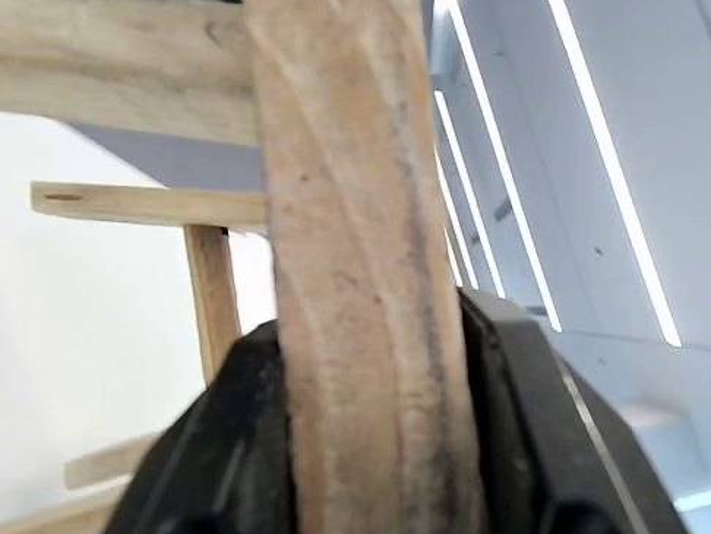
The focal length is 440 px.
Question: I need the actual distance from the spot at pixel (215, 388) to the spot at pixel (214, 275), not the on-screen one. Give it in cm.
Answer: about 13.1 cm

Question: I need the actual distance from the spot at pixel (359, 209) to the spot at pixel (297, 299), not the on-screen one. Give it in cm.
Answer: about 1.7 cm

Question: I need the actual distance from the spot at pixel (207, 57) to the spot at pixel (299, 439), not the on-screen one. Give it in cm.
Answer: about 7.9 cm

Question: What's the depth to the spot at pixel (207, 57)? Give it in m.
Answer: about 0.096 m

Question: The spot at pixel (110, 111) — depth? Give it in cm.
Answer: about 11.4 cm

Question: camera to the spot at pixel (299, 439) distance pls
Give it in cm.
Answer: about 6.4 cm

